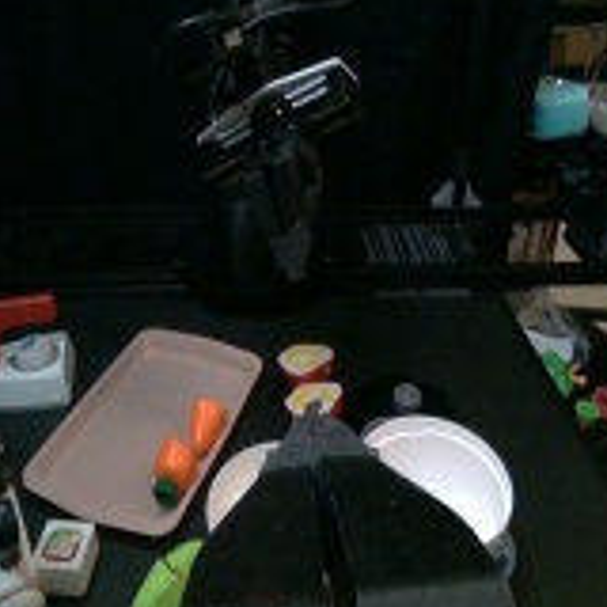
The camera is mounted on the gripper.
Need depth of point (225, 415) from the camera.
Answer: 52.4 cm
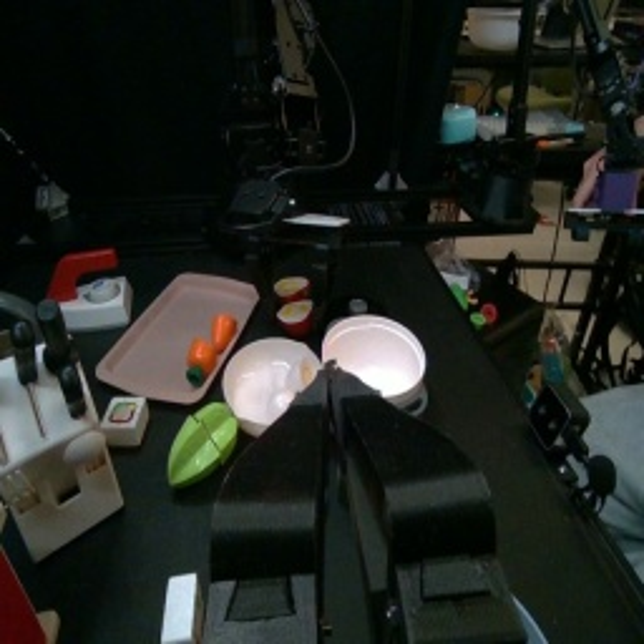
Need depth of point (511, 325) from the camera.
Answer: 81.5 cm
